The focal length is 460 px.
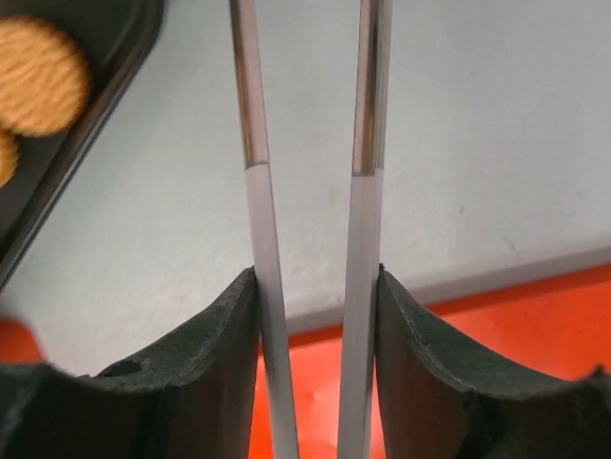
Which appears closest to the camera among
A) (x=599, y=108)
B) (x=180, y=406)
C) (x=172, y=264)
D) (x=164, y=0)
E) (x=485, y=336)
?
(x=180, y=406)

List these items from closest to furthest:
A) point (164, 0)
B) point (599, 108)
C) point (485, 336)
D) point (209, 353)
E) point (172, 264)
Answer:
1. point (209, 353)
2. point (164, 0)
3. point (599, 108)
4. point (172, 264)
5. point (485, 336)

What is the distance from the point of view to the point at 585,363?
29.1 cm

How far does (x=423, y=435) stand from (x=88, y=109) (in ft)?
0.66

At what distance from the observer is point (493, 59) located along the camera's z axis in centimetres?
20.2

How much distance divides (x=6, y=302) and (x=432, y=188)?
0.25 m

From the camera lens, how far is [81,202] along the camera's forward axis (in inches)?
9.37

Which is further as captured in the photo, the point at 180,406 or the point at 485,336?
the point at 485,336

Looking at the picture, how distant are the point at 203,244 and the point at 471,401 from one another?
0.703ft

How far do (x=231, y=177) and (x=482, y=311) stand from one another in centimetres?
16.5

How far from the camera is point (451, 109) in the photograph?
0.21m

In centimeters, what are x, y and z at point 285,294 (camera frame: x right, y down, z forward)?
(-1.1, 3.7, 26.5)

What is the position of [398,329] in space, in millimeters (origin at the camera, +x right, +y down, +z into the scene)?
(20, 21, 95)

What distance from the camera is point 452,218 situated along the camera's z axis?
9.51 inches

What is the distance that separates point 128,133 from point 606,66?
0.23 m

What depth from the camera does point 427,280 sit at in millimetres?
261

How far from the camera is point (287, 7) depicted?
7.60 inches

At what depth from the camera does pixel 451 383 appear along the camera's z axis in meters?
0.06

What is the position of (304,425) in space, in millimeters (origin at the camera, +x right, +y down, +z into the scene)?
(0, 135, 315)

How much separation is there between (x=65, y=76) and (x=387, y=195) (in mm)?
157

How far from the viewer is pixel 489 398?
0.143ft

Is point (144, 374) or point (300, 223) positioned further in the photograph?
point (300, 223)
